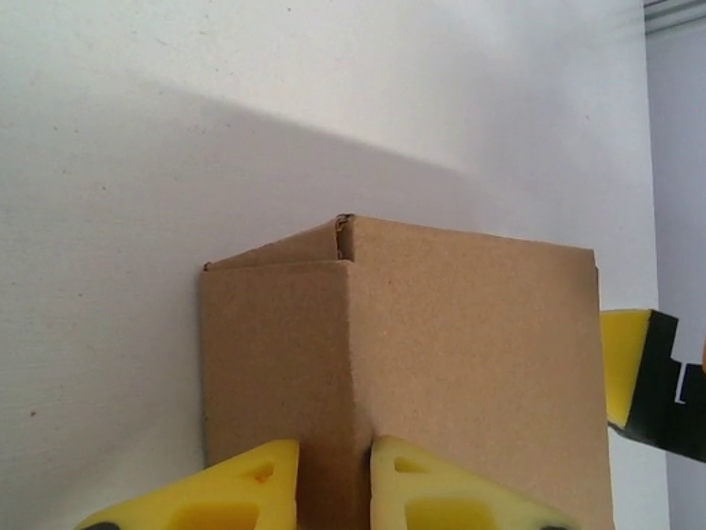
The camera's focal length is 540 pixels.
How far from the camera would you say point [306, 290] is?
9.0 centimetres.
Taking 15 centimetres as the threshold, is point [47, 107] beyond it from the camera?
No.
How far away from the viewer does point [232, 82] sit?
12.3 centimetres.
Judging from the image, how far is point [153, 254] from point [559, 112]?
30.9 centimetres.
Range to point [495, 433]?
12.6 centimetres.
